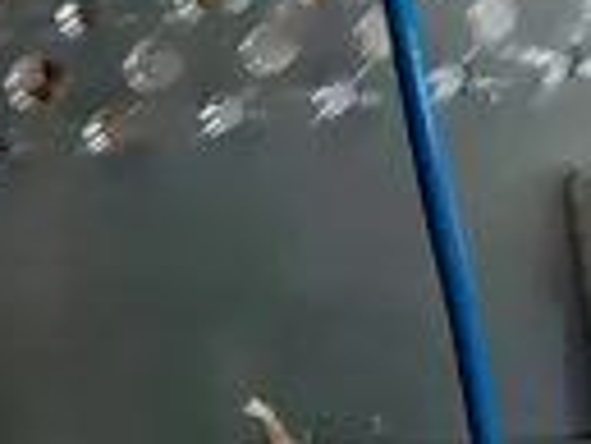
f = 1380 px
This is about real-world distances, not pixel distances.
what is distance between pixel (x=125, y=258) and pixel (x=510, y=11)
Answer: 8 cm
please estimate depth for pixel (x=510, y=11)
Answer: 24 cm
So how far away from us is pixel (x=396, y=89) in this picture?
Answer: 24 cm
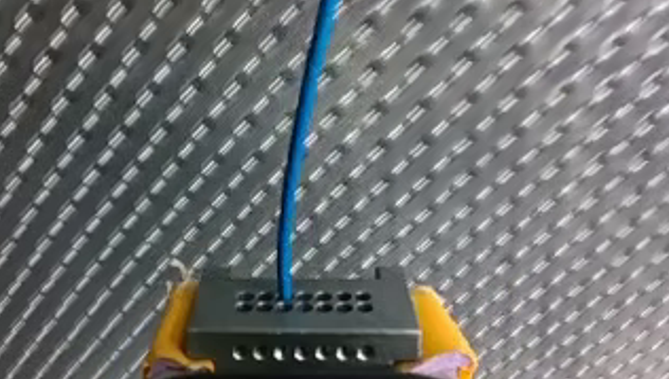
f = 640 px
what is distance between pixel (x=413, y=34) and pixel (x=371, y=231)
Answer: 11 cm
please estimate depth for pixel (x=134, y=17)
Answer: 27 cm
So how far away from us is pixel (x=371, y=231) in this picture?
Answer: 33 cm
